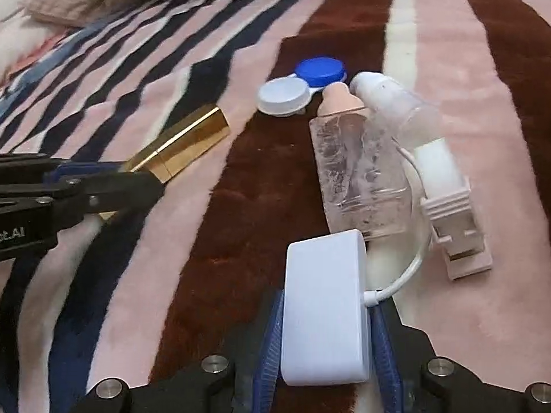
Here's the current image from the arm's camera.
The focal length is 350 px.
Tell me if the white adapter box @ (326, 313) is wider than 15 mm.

yes

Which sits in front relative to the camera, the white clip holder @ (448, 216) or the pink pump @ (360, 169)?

the white clip holder

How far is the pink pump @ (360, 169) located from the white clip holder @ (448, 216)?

around 46 mm

